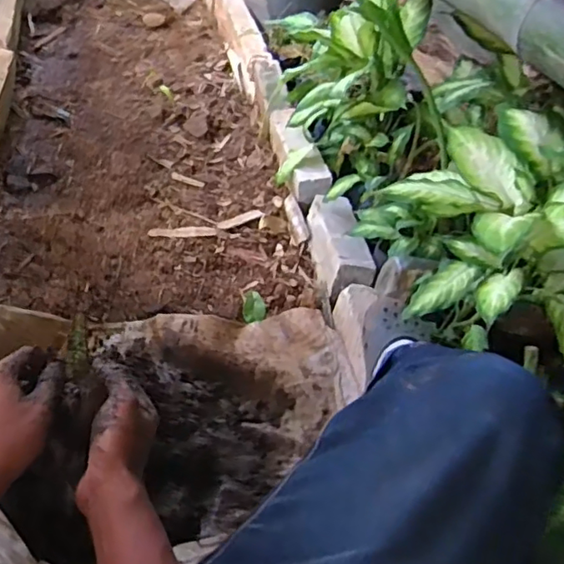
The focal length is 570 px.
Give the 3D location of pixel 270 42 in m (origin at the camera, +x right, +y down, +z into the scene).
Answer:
(-0.053, -0.837, 2.021)

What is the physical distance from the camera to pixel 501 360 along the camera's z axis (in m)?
0.46

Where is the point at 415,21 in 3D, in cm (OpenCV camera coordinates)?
(25.5, -52.3, 121.7)

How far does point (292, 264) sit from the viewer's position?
127.0cm

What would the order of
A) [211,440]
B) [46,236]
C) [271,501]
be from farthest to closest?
[46,236] > [211,440] > [271,501]

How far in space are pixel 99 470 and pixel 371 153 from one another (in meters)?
1.03

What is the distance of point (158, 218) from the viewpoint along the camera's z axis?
1384 millimetres

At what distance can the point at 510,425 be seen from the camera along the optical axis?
39.0 centimetres

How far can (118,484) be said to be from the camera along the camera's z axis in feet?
1.42

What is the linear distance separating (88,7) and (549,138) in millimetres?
1931

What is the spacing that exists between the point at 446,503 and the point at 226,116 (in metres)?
1.55

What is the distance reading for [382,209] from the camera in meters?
1.15

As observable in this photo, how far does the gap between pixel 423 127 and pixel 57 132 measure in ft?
3.17

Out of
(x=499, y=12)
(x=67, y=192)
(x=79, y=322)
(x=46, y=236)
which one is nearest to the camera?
(x=79, y=322)

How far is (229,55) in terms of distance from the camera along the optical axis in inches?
79.38

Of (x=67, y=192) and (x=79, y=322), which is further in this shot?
(x=67, y=192)

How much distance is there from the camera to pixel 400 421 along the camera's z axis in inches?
16.10

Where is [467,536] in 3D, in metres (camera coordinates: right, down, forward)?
(0.108, 0.155, 0.370)

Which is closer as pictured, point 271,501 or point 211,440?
point 271,501

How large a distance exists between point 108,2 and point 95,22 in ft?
0.69

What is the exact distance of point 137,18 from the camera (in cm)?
220.1

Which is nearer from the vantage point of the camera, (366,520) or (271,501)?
(366,520)

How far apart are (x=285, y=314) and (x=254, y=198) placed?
43.5cm
